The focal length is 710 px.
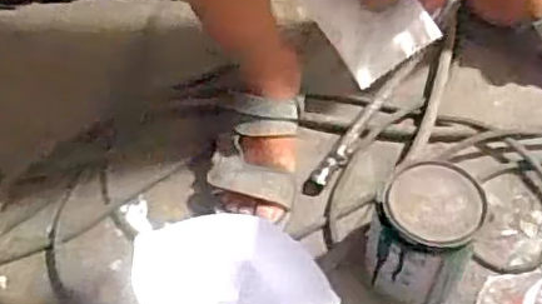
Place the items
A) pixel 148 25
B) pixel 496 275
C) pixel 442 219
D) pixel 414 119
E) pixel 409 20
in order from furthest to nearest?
pixel 148 25 → pixel 414 119 → pixel 496 275 → pixel 442 219 → pixel 409 20

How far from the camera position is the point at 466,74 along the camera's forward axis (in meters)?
0.916

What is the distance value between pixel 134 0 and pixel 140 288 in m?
0.615

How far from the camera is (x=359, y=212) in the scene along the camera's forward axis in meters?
0.833

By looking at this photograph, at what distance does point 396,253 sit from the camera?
690mm

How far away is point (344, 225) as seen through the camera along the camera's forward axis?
0.824 meters

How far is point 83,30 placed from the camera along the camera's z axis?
3.340 feet

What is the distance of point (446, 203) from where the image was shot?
687mm

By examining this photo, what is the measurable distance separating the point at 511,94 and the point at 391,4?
1.551 feet

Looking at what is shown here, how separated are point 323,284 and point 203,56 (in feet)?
1.742

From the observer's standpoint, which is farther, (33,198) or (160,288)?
(33,198)

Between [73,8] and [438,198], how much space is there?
62.5 centimetres

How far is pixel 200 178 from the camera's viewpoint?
859 mm

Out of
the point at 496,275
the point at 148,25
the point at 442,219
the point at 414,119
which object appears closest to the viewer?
the point at 442,219

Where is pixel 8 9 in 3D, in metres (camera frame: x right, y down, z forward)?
(-0.387, -0.210, 1.068)

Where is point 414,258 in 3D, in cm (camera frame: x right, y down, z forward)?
(13.5, 10.0, 66.3)

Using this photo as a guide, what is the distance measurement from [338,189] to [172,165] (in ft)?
0.664

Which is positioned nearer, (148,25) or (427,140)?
(427,140)

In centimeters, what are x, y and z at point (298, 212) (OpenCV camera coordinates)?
(3.2, 7.0, 83.0)

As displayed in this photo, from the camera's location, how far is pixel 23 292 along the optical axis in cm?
79.1

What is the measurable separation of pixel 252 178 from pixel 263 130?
0.056m

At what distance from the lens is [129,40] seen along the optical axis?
99.4 cm

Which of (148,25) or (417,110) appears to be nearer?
(417,110)
